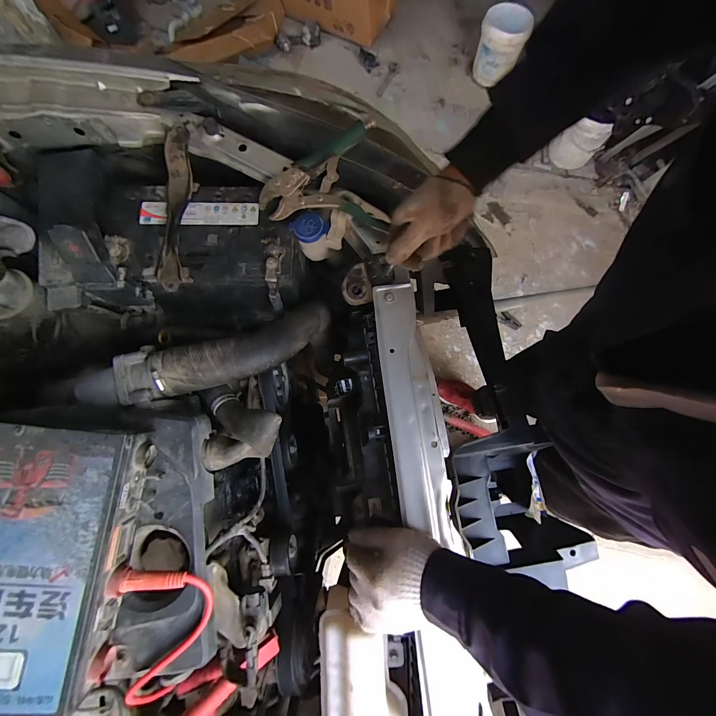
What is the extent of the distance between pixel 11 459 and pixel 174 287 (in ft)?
0.919

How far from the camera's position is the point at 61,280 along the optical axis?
51.6cm

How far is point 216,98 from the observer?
20.60 inches

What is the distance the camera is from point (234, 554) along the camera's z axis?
495mm

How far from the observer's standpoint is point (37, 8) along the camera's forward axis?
1649 mm

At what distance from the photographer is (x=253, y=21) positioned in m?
1.853

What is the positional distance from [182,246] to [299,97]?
12.64 inches

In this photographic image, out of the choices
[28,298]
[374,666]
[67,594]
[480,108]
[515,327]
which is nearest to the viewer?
[67,594]

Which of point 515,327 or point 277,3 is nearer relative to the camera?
point 515,327

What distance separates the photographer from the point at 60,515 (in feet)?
1.121

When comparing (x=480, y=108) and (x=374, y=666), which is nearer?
(x=374, y=666)

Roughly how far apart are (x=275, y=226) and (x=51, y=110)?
0.380m

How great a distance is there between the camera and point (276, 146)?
52.8 centimetres

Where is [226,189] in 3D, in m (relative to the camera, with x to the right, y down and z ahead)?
(-0.220, -0.282, 0.531)

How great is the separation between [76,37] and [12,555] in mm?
2663

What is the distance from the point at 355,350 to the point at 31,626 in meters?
0.484

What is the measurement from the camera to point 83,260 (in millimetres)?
432

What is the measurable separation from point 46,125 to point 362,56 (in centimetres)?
199.6

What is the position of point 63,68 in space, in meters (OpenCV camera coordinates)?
(-0.453, -0.446, 0.489)

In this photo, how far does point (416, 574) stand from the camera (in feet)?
1.229

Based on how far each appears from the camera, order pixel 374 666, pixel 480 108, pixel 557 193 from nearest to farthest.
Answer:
pixel 374 666 < pixel 557 193 < pixel 480 108

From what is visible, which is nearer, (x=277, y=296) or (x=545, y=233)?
(x=277, y=296)

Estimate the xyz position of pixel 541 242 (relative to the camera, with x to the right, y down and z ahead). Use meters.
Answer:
(0.902, -0.567, 1.560)
